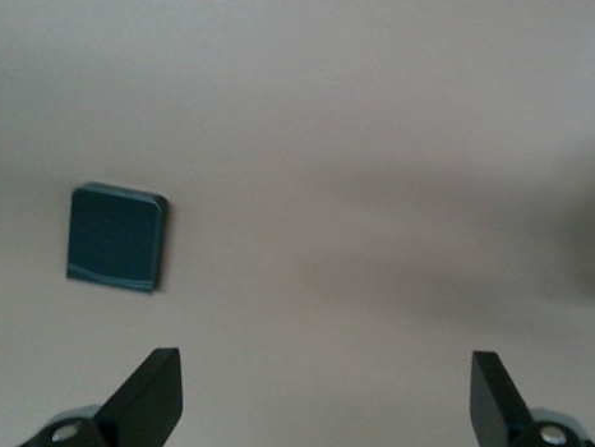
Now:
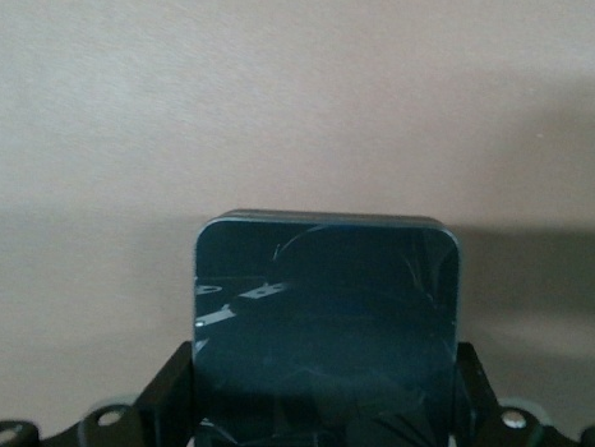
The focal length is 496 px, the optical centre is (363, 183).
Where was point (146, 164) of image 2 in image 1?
[453, 147]
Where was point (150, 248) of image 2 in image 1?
[446, 183]
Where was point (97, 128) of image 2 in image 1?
[435, 128]
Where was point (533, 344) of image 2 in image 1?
[594, 248]
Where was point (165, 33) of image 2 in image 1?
[473, 92]
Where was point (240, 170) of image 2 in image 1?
[492, 157]
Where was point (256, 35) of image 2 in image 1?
[512, 100]
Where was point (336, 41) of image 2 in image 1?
[545, 109]
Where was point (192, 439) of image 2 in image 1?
on the gripper
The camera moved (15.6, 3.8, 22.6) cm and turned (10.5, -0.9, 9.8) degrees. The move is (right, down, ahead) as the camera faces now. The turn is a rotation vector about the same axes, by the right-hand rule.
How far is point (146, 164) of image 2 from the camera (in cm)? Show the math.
Match in image 1: (453, 147)
Lens distortion: small
Without the rotation = (453, 147) rotated by (-10.5, 0.9, -9.8) degrees = (461, 222)
Shift in x = 461 - 146 = 315 px
Pixels from centre = 461 - 363 = 98 px
Depth = (focal length * move right - pixels from centre * move ahead) / shift = (496 * 15.6 - 98 * 22.6) / 315 = (7737.6 - 2214.8) / 315 = 5522.8 / 315 = 17.5 cm
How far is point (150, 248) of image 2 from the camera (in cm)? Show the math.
Match in image 1: (446, 183)
Lens distortion: small
Without the rotation = (446, 183) rotated by (-10.5, 0.9, -9.8) degrees = (462, 259)
Shift in x = 462 - 150 = 312 px
Pixels from centre = 462 - 363 = 99 px
Depth = (focal length * move right - pixels from centre * move ahead) / shift = (496 * 15.6 - 99 * 22.6) / 312 = (7737.6 - 2237.4) / 312 = 5500.2 / 312 = 17.6 cm
